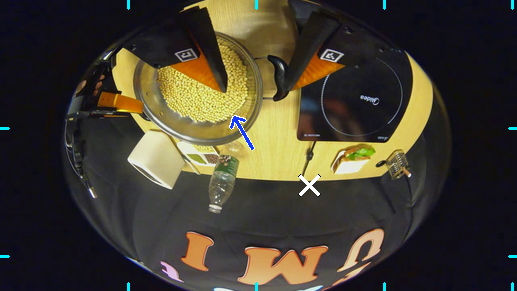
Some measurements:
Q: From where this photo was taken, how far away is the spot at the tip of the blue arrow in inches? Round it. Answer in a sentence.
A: The spot at the tip of the blue arrow sits 10 in from the camera.
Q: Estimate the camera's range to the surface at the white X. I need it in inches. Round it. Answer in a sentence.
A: The z-distance from the camera to the surface at the white X is 23 in.
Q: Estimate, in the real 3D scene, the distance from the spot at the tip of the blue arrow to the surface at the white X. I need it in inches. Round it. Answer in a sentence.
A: The distance from the spot at the tip of the blue arrow to the surface at the white X is 21 in.
